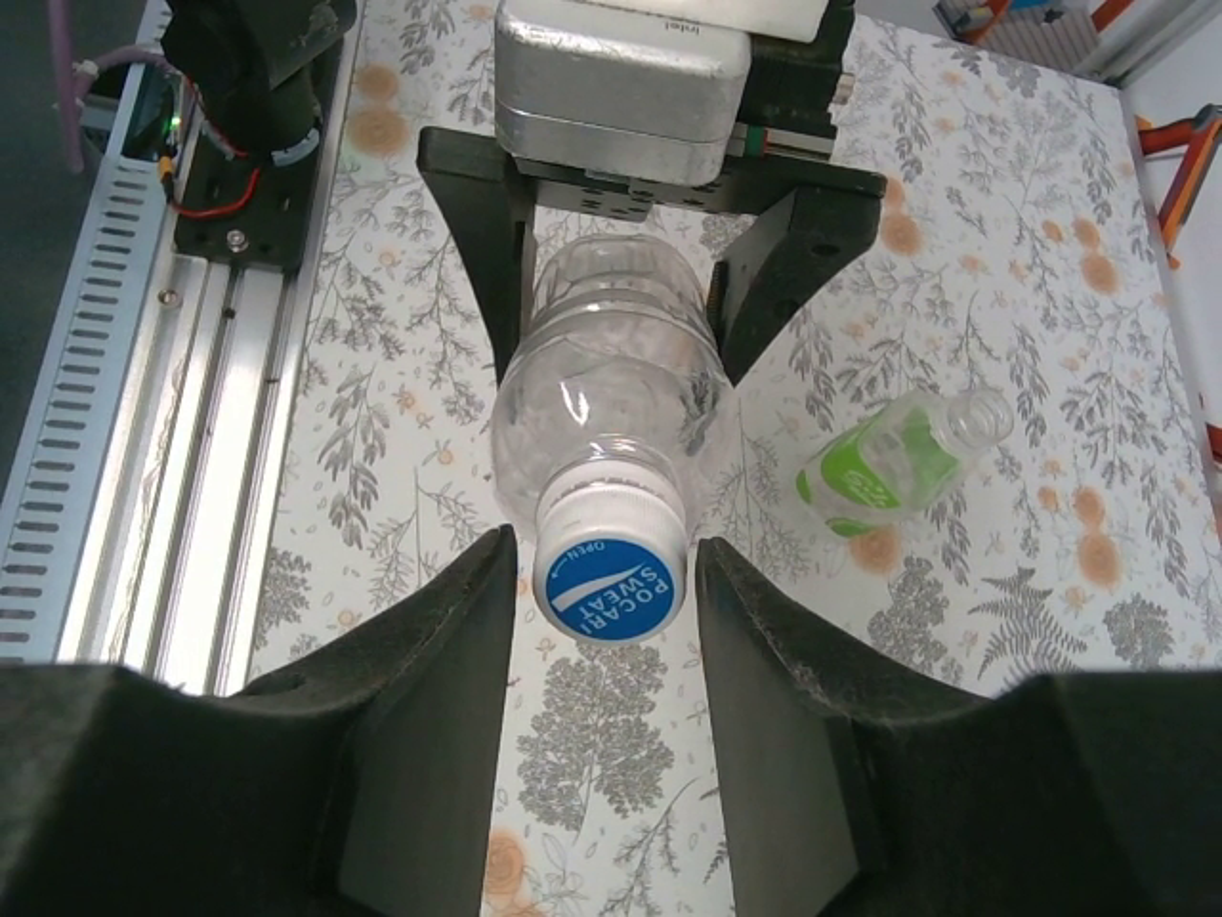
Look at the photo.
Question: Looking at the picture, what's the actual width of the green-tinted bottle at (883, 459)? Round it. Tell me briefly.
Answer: The real width of the green-tinted bottle at (883, 459) is roughly 0.06 m.

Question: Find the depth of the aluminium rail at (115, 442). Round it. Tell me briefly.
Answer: The aluminium rail at (115, 442) has a depth from the camera of 0.40 m.

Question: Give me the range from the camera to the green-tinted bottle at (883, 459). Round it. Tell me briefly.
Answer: Seen from the camera, the green-tinted bottle at (883, 459) lies at a depth of 0.41 m.

